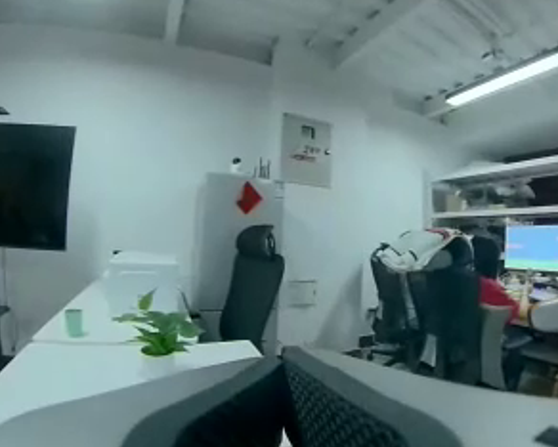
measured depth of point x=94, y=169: 74 inches
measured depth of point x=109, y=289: 43 inches
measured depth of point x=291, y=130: 90 inches
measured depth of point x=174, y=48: 83 inches
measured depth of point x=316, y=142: 94 inches
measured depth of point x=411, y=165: 123 inches
